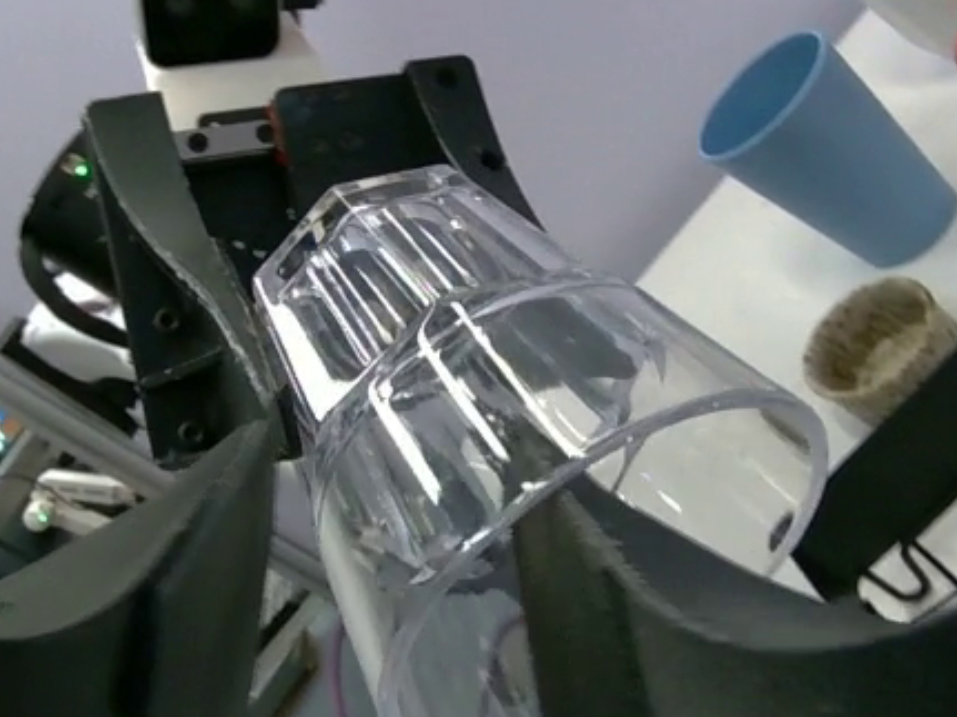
To reach the horizontal middle of the picture, the blue tapered cup located at x=820, y=152 must slide left.
the on-screen vertical direction for getting the blue tapered cup located at x=820, y=152 to the small grey-beige round cup located at x=878, y=347 is down
